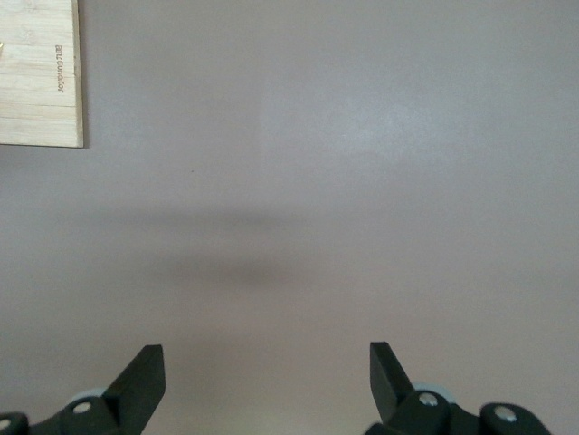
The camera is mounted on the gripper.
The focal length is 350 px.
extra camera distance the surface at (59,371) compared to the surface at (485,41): 0.127 m
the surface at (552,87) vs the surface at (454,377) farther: the surface at (454,377)
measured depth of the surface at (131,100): 0.565 m
